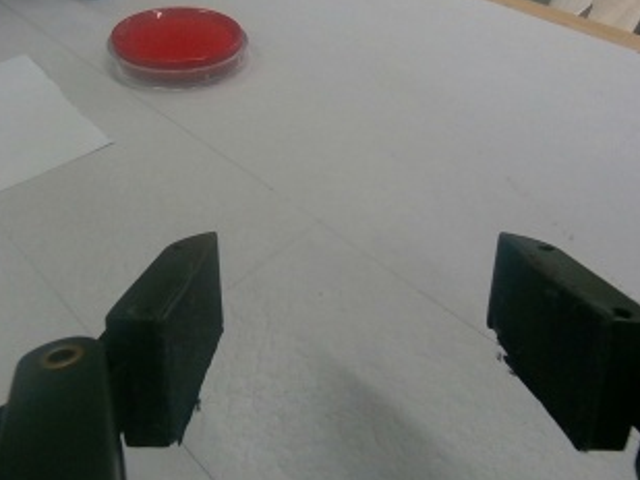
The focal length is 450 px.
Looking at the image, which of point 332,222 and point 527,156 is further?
point 527,156

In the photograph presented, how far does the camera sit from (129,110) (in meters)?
0.232

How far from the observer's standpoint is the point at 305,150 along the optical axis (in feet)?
0.718

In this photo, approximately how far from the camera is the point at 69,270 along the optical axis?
16.2 centimetres

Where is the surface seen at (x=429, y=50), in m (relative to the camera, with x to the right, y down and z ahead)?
(0.074, -0.128, 0.303)

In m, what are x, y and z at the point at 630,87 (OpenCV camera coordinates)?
(0.197, -0.097, 0.285)

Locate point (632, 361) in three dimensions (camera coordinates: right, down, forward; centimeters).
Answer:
(4.6, 1.8, 6.6)

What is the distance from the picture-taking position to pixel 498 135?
239 mm

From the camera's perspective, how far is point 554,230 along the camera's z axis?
192 mm

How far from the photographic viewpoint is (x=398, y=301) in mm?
162

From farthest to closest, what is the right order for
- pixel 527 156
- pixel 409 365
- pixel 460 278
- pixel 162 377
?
pixel 527 156 > pixel 460 278 > pixel 409 365 > pixel 162 377

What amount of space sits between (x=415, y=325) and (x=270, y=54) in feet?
0.674

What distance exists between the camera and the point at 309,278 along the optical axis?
16.6 centimetres

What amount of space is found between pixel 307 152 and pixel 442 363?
11.9cm

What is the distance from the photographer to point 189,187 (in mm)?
196

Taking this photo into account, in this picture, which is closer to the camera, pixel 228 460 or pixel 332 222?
pixel 228 460

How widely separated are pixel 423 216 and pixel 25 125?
0.196 m

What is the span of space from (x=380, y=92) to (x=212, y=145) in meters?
0.106

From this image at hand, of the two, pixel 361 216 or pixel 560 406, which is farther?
pixel 361 216

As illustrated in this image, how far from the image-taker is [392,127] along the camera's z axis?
238 mm

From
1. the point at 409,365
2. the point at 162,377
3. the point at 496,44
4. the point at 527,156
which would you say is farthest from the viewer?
the point at 496,44

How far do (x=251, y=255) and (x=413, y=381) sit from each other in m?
0.074

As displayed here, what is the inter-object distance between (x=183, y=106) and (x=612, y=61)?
0.950ft
